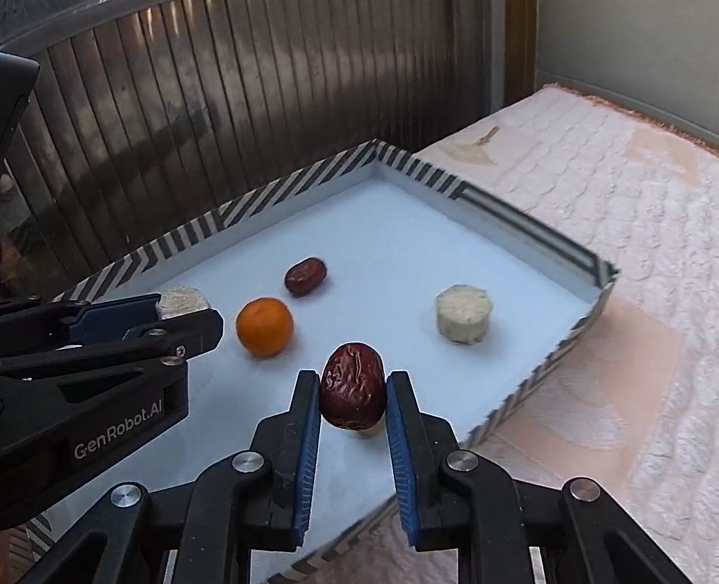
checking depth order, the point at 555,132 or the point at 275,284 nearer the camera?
the point at 275,284

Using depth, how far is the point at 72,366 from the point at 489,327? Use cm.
20.3 centimeters

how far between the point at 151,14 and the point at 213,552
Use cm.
38.3 centimeters

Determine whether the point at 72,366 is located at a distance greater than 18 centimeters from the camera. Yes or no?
no

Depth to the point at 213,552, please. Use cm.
5.3 centimeters

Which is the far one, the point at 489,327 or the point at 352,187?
the point at 352,187

